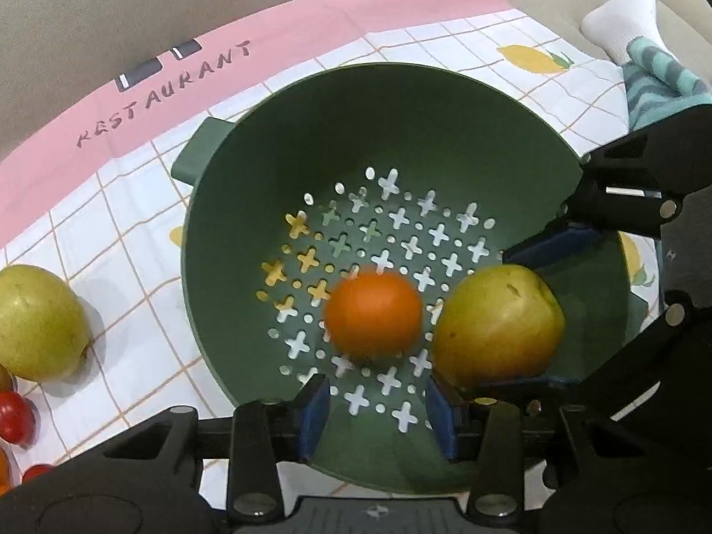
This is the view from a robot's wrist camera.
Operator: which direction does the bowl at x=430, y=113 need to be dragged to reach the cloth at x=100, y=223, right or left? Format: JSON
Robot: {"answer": "left"}
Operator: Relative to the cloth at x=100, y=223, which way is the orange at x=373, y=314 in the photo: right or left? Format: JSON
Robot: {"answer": "right"}
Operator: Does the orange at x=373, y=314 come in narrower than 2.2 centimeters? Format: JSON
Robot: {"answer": false}
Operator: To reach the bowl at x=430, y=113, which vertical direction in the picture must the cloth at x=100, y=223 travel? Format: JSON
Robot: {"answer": "up"}
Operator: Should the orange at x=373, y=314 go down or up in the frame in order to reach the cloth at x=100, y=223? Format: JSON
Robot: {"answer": "up"}
